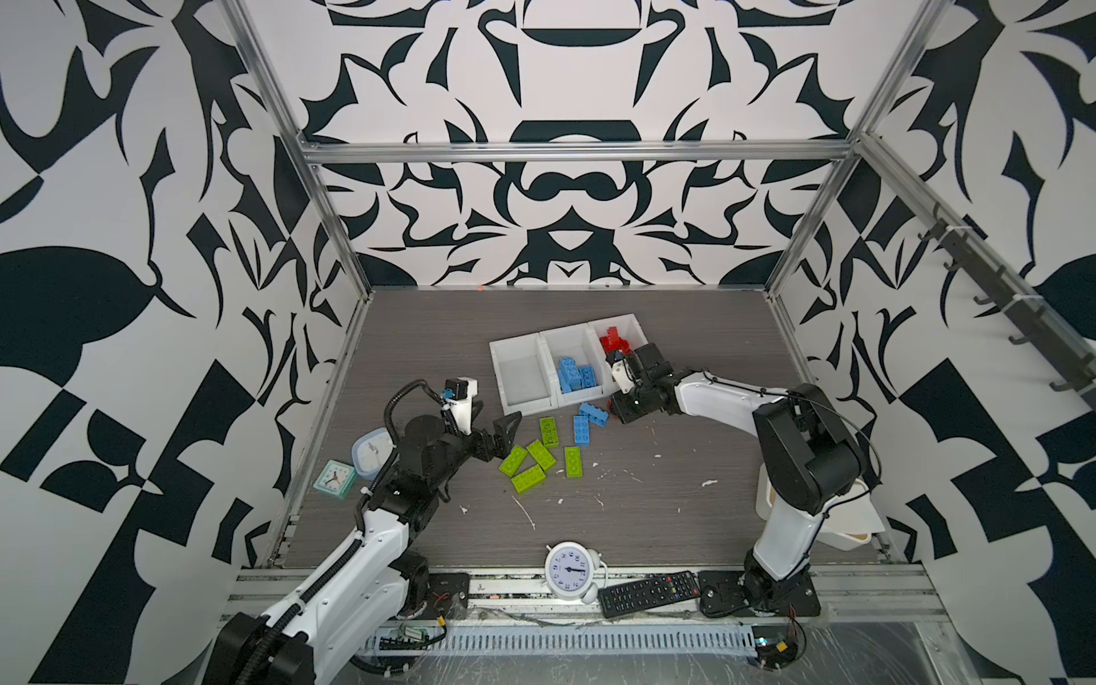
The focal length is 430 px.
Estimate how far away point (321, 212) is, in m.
1.048
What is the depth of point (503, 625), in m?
0.728
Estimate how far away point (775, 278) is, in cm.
124.2
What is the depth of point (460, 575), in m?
0.770
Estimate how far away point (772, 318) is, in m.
1.218
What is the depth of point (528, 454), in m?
0.917
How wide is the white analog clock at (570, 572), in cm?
8.4
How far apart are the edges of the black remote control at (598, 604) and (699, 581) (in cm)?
18.5
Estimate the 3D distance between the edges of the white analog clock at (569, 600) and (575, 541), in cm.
9.0
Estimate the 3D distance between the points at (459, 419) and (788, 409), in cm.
49.2
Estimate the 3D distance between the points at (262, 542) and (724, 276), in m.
1.290
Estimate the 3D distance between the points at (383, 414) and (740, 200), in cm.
96.6
